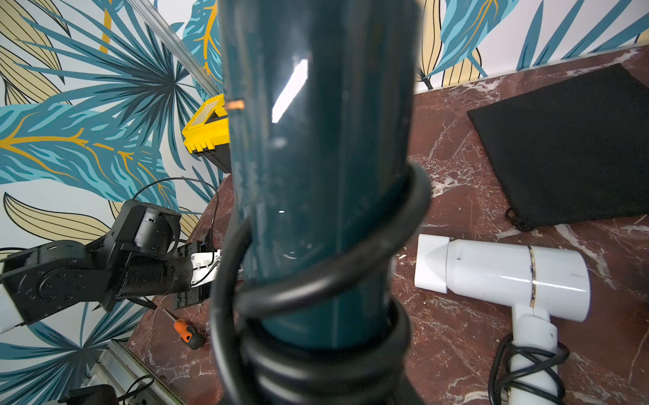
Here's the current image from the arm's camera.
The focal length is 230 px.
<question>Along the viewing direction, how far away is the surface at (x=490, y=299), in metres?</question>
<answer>0.261 m</answer>
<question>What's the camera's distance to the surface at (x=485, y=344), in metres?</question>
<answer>0.271 m</answer>
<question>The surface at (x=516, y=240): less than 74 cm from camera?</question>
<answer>yes</answer>
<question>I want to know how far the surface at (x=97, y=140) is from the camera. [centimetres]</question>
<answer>56.0 cm</answer>
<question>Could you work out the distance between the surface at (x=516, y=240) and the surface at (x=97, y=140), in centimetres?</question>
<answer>87.4 cm</answer>
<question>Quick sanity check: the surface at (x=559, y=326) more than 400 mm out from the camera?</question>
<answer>no</answer>
